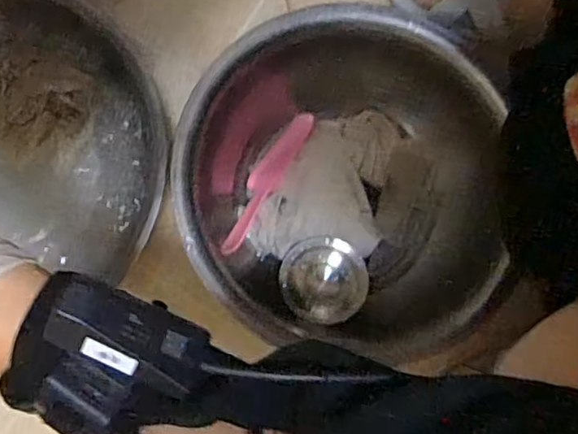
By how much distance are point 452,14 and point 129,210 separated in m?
0.400

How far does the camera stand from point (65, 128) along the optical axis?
1.787 ft

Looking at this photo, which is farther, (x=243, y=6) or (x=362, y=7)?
(x=243, y=6)

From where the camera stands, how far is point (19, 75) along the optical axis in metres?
0.529

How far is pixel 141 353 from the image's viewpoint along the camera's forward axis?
0.247 meters

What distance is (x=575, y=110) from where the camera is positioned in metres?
0.436

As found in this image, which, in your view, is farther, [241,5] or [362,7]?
[241,5]

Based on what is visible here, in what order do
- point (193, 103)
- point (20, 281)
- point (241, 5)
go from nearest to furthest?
point (20, 281) → point (193, 103) → point (241, 5)

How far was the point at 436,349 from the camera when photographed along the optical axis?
514 mm

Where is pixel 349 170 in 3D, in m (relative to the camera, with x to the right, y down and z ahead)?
(0.057, -0.047, 0.580)

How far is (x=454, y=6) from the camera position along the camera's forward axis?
2.103ft

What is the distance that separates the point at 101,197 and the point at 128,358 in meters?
0.328

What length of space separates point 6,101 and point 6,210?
4.10 inches

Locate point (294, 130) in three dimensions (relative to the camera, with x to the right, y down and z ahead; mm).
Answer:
(4, -89, 596)

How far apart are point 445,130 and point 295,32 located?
0.170 m

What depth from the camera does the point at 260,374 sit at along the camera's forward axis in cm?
26.9

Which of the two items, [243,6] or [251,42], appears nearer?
[251,42]

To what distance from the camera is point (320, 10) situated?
0.552 metres

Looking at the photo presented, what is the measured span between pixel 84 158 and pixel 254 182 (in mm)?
169

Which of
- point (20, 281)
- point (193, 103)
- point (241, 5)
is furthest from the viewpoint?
point (241, 5)

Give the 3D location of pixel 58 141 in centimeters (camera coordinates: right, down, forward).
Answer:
(-22.3, -7.3, 54.2)

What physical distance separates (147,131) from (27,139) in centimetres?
11.5

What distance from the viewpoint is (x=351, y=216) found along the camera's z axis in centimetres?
57.4
